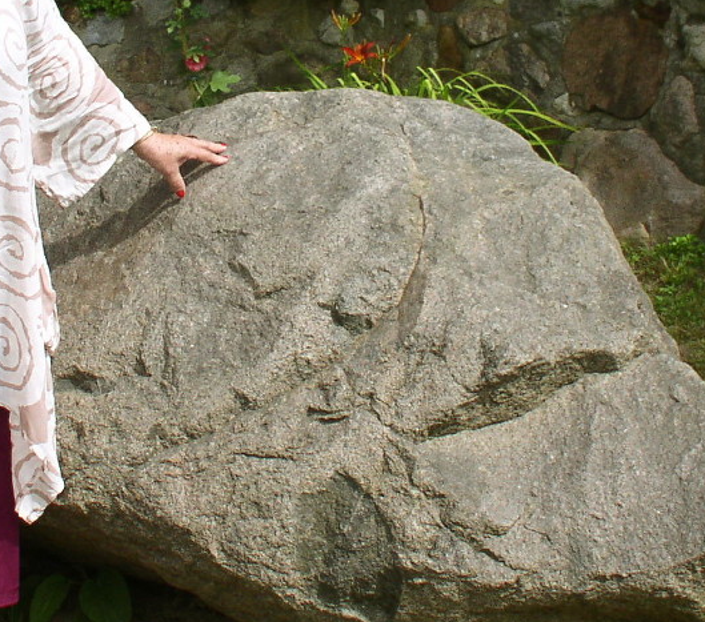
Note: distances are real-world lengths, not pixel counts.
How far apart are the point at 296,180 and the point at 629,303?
77 cm

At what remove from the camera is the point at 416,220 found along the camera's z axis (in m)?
2.94

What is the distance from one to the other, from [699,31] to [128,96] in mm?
2383

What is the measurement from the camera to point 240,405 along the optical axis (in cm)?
278

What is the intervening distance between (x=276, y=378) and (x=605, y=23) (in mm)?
2478

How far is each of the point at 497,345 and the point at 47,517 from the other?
1051 millimetres

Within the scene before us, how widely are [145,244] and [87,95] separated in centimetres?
38

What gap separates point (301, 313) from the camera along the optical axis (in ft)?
9.22

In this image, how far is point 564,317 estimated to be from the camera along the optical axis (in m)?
2.83

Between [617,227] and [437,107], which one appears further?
[617,227]

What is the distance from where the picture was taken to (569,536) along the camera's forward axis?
8.64 ft

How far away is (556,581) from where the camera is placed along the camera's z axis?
2626 millimetres

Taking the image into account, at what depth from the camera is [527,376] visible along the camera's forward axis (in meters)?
2.77

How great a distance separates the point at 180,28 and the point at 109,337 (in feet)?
9.06

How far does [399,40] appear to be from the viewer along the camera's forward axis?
5.27 meters

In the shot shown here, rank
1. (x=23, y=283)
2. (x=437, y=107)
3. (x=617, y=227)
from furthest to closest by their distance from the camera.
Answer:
1. (x=617, y=227)
2. (x=437, y=107)
3. (x=23, y=283)

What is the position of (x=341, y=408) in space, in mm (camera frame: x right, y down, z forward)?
(-22, 194, 2748)

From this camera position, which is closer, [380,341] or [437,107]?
[380,341]

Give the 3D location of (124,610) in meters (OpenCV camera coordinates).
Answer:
(-0.53, 0.69, 3.17)

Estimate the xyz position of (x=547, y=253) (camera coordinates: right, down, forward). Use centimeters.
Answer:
(42, -12, 293)

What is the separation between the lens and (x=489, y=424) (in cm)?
279

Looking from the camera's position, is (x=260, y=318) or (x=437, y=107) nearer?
(x=260, y=318)

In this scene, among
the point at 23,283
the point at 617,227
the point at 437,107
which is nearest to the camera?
the point at 23,283
